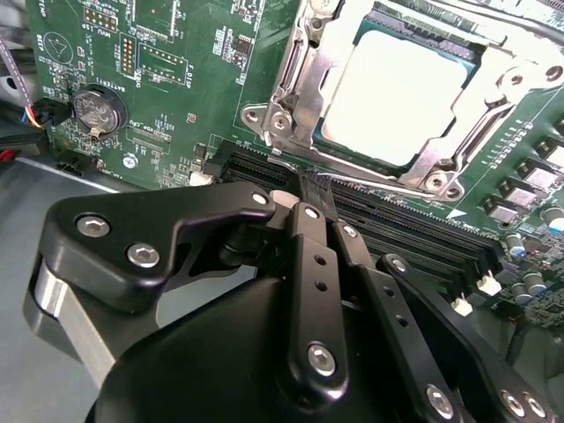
What is the Euclidean distance between point 452,300 and the green circuit board at 176,52, in centimeters? Number only.
17.5
What is the Euclidean distance between the cpu cover at 300,84 and the round coin battery at 94,107, in centimeters? Number only.
9.1
What is the Euclidean distance between point 90,153 and point 559,139, in centimeters? Number only.
20.7
What is the Euclidean distance between point 428,127 and point 434,314, in centimeters? Number only.
6.8
